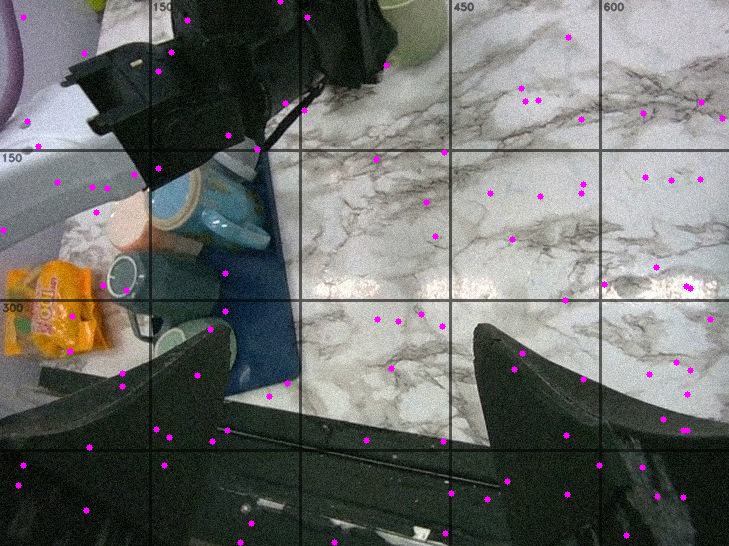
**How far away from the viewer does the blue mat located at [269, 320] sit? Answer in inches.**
About 21.3 inches from the camera.

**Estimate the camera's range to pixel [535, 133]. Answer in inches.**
17.7 inches, roughly.

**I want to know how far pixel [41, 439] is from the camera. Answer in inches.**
I'd say 2.6 inches.

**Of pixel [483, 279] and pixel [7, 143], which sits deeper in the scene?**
Farther: pixel [483, 279]

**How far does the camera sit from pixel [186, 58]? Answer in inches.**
Somewhere near 11.7 inches.

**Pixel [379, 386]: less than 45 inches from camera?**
yes

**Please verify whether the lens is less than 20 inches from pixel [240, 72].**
yes

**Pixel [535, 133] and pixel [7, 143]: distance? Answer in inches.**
16.6 inches or so.

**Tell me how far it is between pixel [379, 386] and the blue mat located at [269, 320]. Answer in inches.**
I'd say 6.2 inches.

